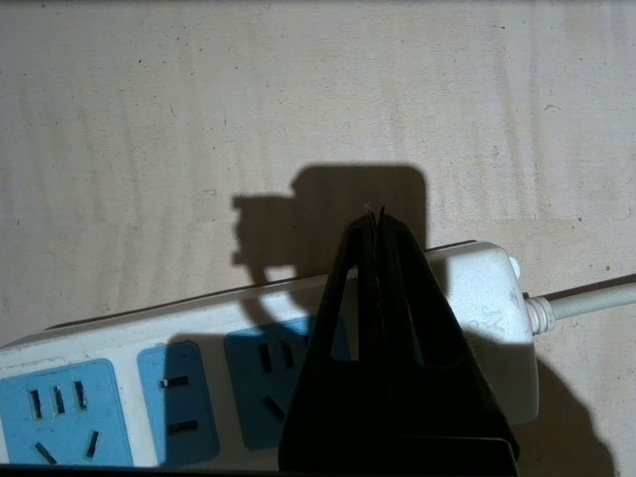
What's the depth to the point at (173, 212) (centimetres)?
Depth: 16.1 cm.
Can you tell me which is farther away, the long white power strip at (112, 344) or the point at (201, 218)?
Farther: the point at (201, 218)
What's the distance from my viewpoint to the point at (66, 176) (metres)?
Roughly 0.164 m.
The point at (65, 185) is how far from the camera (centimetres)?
It's about 16.4 cm away.
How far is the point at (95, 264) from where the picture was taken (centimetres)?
Somewhere near 16.5 cm.
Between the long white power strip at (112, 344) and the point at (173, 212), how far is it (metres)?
I get 0.051 m.
